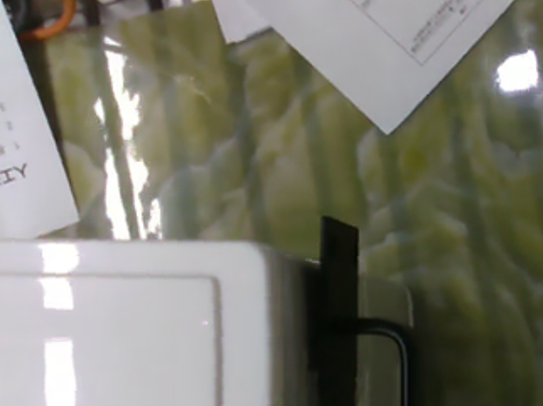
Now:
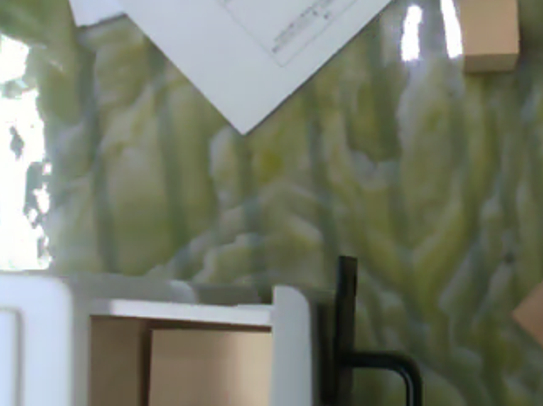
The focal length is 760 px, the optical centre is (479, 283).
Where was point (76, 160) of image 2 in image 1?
[232, 173]
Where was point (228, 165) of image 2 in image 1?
[374, 167]
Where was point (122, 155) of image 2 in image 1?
[274, 165]
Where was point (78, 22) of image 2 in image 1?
[227, 40]
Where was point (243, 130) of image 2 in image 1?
[387, 130]
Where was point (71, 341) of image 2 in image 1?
[266, 305]
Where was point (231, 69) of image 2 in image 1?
[372, 72]
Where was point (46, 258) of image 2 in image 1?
hidden
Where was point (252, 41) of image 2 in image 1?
[390, 43]
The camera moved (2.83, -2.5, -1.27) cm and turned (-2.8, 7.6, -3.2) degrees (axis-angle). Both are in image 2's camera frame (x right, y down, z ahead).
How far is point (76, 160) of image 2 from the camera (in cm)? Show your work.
Match in image 1: (232, 173)
Lens distortion: small
Corrected for the turn = (232, 173) rotated by (2.8, -7.6, 3.2) degrees = (120, 110)
Disparity in y = 110 - 160 = -50 px
Pixels from centre = 110 - 283 = -173 px
Depth = (focal length * move down - pixels from centre * move ahead) / disparity = (760 * (-2.5) - (-173) * (-1.27)) / (-50) = (-1900 - 219.71) / (-50) = -2119.71 / (-50) = 42.4 cm
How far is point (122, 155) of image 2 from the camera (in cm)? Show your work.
Match in image 1: (274, 165)
Lens distortion: small
Corrected for the turn = (274, 165) rotated by (2.8, -7.6, 3.2) degrees = (167, 105)
Disparity in y = 105 - 155 = -50 px
Pixels from centre = 105 - 283 = -178 px
Depth = (focal length * move down - pixels from centre * move ahead) / disparity = (760 * (-2.5) - (-178) * (-1.27)) / (-50) = (-1900 - 226.06) / (-50) = -2126.06 / (-50) = 42.5 cm
